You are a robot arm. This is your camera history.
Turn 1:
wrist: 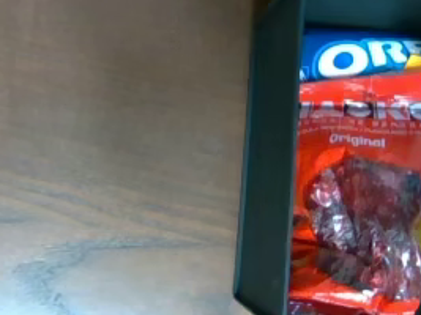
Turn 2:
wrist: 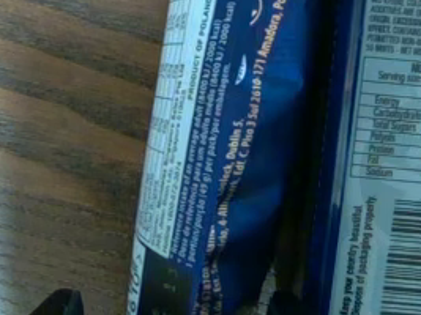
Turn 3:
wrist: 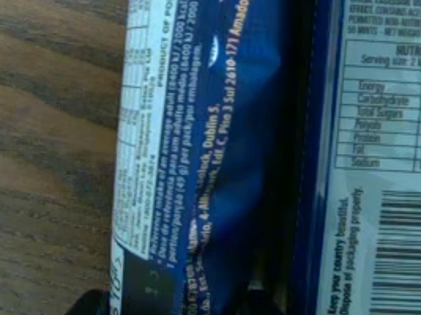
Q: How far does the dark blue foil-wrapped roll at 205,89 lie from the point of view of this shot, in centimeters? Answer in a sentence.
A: The camera sees the dark blue foil-wrapped roll at 205,89 at a depth of 7.2 cm.
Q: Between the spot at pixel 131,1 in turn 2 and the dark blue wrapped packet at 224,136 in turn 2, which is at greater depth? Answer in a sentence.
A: Of the spot at pixel 131,1 in turn 2 and the dark blue wrapped packet at 224,136 in turn 2, the one farther from the camera is the spot at pixel 131,1 in turn 2.
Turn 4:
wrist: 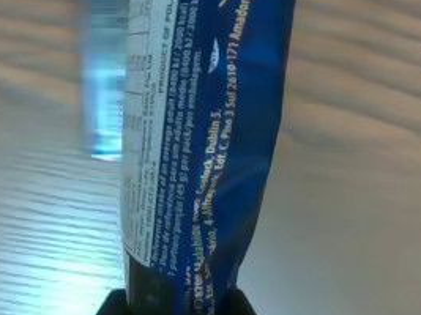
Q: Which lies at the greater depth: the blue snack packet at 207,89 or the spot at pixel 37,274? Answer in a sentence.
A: Between the blue snack packet at 207,89 and the spot at pixel 37,274, the object deeper in the scene is the spot at pixel 37,274.
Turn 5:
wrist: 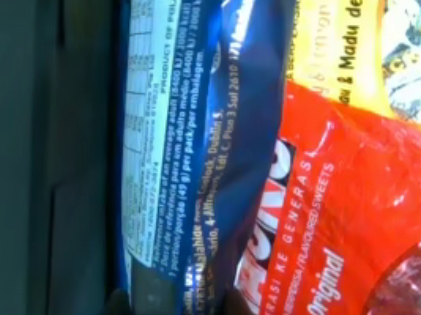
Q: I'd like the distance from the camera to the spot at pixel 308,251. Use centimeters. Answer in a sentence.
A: Measured from the camera, the spot at pixel 308,251 is 16.6 cm away.
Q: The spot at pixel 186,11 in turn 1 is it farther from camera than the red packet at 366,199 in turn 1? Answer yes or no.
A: yes
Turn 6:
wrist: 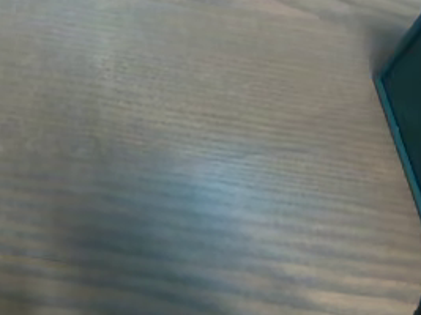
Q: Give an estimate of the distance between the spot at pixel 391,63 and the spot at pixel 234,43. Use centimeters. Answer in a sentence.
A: In the real scene, the spot at pixel 391,63 and the spot at pixel 234,43 are separated by 8.4 cm, point to point.
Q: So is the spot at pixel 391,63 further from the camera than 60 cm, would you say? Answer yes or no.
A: no
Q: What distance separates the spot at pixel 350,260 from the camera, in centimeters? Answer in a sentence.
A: The photo places the spot at pixel 350,260 at a depth of 23.1 cm.
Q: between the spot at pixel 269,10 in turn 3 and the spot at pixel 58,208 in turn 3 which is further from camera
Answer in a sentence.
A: For the spot at pixel 269,10 in turn 3 versus the spot at pixel 58,208 in turn 3, the deeper object is the spot at pixel 58,208 in turn 3.
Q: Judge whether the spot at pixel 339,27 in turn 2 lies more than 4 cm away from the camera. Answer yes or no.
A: yes
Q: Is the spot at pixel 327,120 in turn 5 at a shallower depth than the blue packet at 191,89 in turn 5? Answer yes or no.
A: no
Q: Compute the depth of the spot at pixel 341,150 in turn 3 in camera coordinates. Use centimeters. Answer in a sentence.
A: The camera sees the spot at pixel 341,150 in turn 3 at a depth of 8.3 cm.
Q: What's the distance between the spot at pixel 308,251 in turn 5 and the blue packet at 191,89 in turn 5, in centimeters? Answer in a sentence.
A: Going straight from the spot at pixel 308,251 in turn 5 to the blue packet at 191,89 in turn 5 covers 10.4 cm.
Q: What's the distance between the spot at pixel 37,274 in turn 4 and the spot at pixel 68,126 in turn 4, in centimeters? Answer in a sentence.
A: The distance of the spot at pixel 37,274 in turn 4 from the spot at pixel 68,126 in turn 4 is about 7.0 cm.
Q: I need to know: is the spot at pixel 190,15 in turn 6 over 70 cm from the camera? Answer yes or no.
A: no
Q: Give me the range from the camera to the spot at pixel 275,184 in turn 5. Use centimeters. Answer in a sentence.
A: Along the camera's viewing axis, the spot at pixel 275,184 in turn 5 is 16.4 cm out.
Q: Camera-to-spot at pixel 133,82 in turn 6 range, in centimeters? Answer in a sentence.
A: The camera sees the spot at pixel 133,82 in turn 6 at a depth of 25.3 cm.
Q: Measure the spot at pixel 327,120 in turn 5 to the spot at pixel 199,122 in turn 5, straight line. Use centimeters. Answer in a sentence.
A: The spot at pixel 199,122 in turn 5 lies at a distance from the spot at pixel 327,120 in turn 5 of about 8.7 cm.
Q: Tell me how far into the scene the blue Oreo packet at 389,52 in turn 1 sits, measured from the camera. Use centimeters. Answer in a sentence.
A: From the lens, the blue Oreo packet at 389,52 in turn 1 is about 30.8 cm away.
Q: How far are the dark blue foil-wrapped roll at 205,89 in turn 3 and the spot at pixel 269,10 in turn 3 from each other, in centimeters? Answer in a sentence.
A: The real-world distance between the dark blue foil-wrapped roll at 205,89 in turn 3 and the spot at pixel 269,10 in turn 3 is approximately 1.5 cm.
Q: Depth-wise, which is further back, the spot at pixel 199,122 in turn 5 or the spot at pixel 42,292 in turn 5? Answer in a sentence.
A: From the camera's viewpoint, the farther of the spot at pixel 199,122 in turn 5 and the spot at pixel 42,292 in turn 5 is the spot at pixel 42,292 in turn 5.
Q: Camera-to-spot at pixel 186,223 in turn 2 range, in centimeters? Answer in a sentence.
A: Along the camera's viewing axis, the spot at pixel 186,223 in turn 2 is 8.3 cm out.
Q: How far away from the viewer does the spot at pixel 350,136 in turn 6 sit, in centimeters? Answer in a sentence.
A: The distance between the lens and the spot at pixel 350,136 in turn 6 is 26.9 cm.
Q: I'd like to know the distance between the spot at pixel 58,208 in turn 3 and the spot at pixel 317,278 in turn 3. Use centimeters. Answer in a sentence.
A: The spot at pixel 58,208 in turn 3 and the spot at pixel 317,278 in turn 3 are 5.1 cm apart.
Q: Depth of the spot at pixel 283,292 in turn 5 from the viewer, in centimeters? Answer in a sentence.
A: Looking through the camera, the spot at pixel 283,292 in turn 5 is about 17.8 cm away.
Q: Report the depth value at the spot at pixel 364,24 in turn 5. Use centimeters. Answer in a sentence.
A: The spot at pixel 364,24 in turn 5 lies at roughly 14.9 cm from the camera.
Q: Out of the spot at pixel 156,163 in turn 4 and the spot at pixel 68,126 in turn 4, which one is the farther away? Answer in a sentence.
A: Of the spot at pixel 156,163 in turn 4 and the spot at pixel 68,126 in turn 4, the one with the larger depth is the spot at pixel 68,126 in turn 4.
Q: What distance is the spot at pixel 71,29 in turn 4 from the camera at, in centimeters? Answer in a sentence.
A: The depth of the spot at pixel 71,29 in turn 4 is 21.5 cm.
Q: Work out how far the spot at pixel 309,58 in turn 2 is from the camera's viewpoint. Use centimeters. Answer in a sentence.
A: Looking through the camera, the spot at pixel 309,58 in turn 2 is about 8.6 cm away.
